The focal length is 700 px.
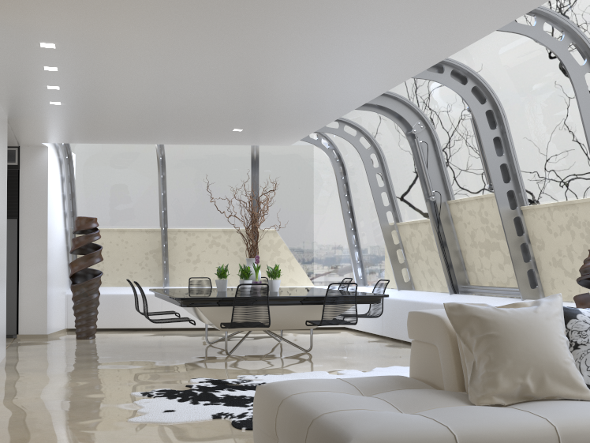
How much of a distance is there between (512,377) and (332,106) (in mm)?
5303

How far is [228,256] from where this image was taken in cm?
1211

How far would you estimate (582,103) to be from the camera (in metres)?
6.00

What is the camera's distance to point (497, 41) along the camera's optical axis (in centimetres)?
666

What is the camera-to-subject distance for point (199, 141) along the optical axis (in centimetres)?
1029

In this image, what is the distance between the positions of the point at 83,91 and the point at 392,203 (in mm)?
4940

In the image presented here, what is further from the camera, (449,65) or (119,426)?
(449,65)

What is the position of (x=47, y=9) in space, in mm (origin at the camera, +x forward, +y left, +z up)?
(5027, 1740, 1485)

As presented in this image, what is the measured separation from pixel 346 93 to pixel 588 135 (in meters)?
2.49

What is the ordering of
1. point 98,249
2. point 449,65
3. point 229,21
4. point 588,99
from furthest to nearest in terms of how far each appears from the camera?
point 98,249 → point 449,65 → point 588,99 → point 229,21

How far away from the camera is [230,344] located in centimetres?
967

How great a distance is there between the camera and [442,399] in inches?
126

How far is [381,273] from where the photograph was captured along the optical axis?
11.6 m

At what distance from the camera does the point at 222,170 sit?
11853mm

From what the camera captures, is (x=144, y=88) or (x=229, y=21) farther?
(x=144, y=88)

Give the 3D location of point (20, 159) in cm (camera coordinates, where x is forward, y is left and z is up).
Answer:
(1073, 417, 93)

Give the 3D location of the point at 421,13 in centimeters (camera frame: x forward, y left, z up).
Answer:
(505, -90, 148)

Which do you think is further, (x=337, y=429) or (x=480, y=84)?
(x=480, y=84)

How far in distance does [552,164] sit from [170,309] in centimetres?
692

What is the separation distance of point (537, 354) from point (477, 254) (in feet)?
18.1

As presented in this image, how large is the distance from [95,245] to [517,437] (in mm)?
8987

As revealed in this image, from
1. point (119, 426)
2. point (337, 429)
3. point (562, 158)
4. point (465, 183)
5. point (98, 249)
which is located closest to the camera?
point (337, 429)

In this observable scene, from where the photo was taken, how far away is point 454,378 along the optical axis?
3.51 m
